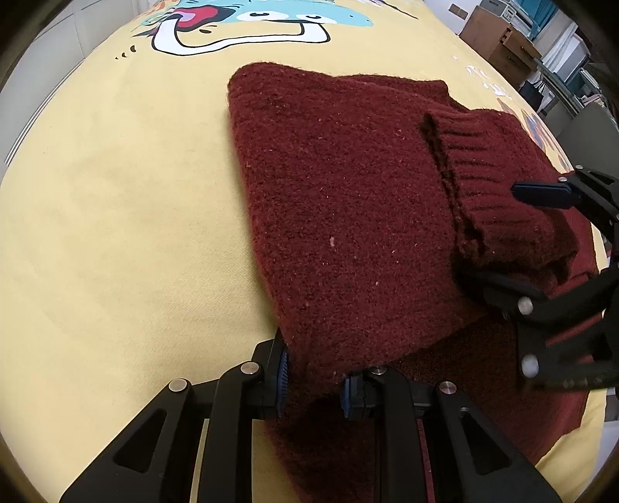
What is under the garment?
A yellow cloth with cartoon prints is under the garment.
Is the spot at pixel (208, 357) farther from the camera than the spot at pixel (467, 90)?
no
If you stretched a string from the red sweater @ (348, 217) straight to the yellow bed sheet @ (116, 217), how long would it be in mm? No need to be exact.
121 mm
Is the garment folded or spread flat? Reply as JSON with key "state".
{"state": "folded"}
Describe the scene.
A dark red knitted garment lies on a yellow surface printed with cartoon figures. Black gripper fingers pinch its fabric at the bottom, and another black gripper reaches in from the right. Some furniture and other items are visible in the background at the top right.
